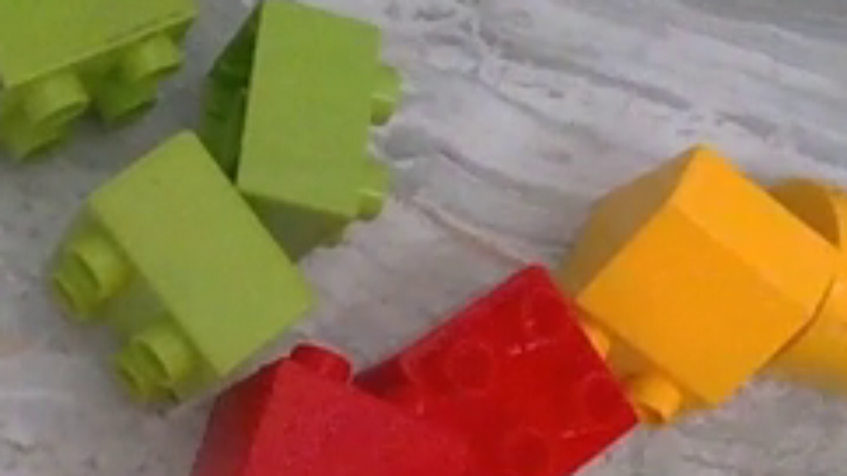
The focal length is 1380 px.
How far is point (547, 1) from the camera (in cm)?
25.7
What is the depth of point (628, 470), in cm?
24.3
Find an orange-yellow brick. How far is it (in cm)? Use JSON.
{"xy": [691, 267], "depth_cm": 22.3}
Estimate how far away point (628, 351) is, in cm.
23.3
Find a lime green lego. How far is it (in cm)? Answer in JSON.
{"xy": [61, 22], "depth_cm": 19.5}
